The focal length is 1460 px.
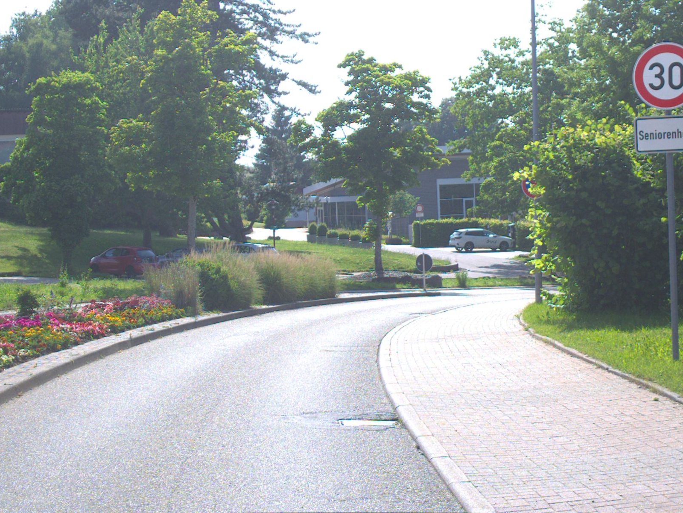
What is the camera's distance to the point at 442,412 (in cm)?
1266

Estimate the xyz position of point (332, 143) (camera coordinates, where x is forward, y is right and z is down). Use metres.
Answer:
(58.85, -0.35, -4.51)

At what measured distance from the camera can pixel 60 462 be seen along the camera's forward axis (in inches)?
399

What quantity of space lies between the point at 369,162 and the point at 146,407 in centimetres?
4619

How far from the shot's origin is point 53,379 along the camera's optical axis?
15162mm

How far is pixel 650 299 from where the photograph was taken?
22.4 metres

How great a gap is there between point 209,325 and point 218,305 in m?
3.90

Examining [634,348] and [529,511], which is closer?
[529,511]

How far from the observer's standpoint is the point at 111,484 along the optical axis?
9116 millimetres

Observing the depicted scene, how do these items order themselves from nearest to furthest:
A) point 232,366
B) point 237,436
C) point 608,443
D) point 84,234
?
1. point 608,443
2. point 237,436
3. point 232,366
4. point 84,234

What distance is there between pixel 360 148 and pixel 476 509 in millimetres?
51578

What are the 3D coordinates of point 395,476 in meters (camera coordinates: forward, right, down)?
(9.39, 0.35, 1.40)

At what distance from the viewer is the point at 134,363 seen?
60.4ft

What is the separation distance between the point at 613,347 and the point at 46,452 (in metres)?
7.96

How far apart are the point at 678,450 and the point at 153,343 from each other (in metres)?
12.8

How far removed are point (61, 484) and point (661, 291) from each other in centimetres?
1460

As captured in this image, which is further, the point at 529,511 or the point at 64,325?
the point at 64,325

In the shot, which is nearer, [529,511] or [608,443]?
[529,511]

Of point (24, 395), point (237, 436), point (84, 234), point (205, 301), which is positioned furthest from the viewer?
point (84, 234)

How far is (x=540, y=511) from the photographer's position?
7.96 meters

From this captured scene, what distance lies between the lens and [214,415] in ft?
41.4

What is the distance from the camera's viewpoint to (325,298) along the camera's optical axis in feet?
122

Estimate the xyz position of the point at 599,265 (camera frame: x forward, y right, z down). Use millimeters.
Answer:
(22144, 3913, 130)
